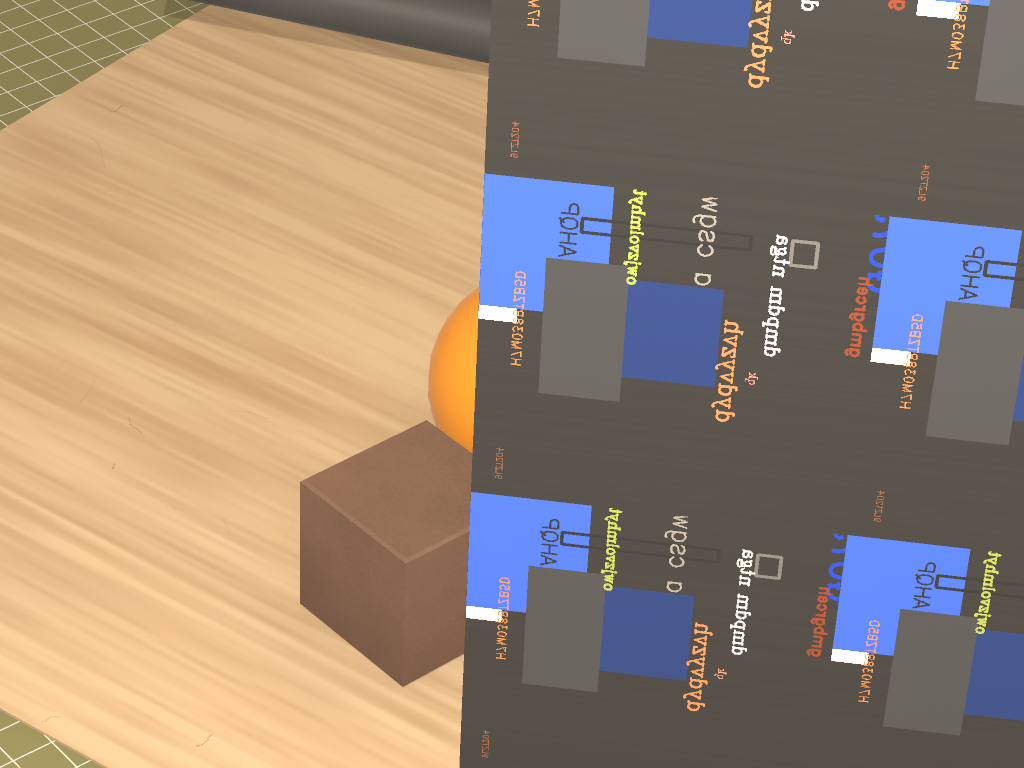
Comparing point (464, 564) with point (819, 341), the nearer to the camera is point (819, 341).
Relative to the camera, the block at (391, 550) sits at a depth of 819 mm.
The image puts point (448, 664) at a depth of 850 mm.
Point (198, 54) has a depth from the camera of 1101 mm.
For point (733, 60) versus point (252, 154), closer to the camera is point (733, 60).
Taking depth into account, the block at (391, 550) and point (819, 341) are 201 mm apart.
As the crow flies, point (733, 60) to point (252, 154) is 455 mm.
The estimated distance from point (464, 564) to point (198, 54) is 327 mm.
